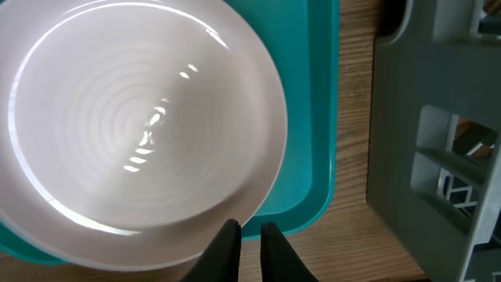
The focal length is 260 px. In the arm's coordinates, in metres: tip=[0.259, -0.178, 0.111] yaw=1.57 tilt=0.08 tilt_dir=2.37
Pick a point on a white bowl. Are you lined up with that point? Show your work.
White bowl: at (143, 117)
Where the gripper would land: (242, 129)
Gap right in the picture ≈ -0.074 m
Gap up in the picture ≈ 0.010 m
Picture right, in the arm's axes = (cos(yaw), sin(yaw)) = (cos(1.57), sin(1.57)) = (0.001, 1.000)
Picture up, in the arm's axes = (-sin(yaw), cos(yaw)) = (-1.000, 0.001)
Move = gap right × picture right + gap up × picture up = -0.074 × (0.001, 1.000) + 0.010 × (-1.000, 0.001) = (-0.010, -0.074) m
New position = tip + move = (0.259, -0.178) + (-0.010, -0.074) = (0.249, -0.252) m
Distance to move = √((-0.010)² + (-0.074)²) = 0.075 m
Lined up (within 0.02 m)? 0.075 ≥ 0.02, so no
